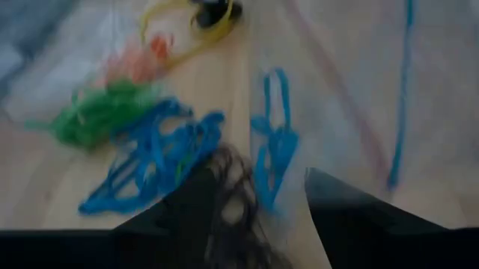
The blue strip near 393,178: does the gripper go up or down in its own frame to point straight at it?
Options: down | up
down
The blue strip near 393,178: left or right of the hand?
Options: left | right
right
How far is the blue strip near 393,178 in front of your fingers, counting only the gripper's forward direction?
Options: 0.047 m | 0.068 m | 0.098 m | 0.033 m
0.068 m
